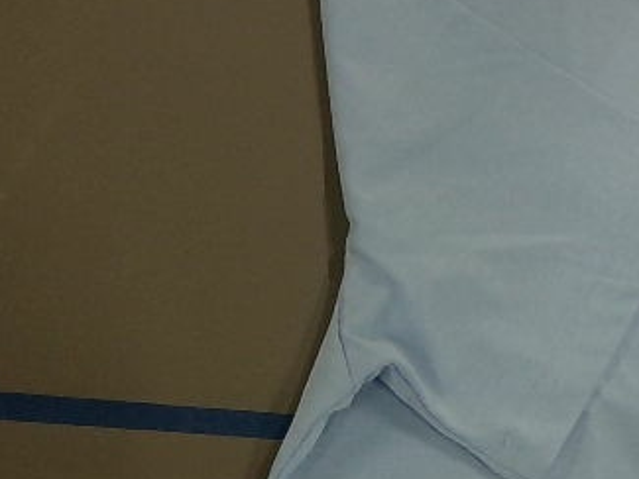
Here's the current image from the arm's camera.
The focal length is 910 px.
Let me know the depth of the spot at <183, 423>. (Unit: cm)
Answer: 33.3 centimetres.
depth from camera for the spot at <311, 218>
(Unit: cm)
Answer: 37.6 centimetres.
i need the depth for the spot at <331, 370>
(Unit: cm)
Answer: 34.7 centimetres.
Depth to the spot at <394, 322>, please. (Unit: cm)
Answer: 36.0 centimetres.
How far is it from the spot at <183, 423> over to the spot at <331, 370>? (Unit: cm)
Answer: 5.8 centimetres.
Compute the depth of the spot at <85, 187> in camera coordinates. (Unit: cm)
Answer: 36.5 centimetres.
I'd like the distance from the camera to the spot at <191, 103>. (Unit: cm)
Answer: 38.8 centimetres.
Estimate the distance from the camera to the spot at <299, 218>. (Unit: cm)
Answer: 37.5 centimetres.
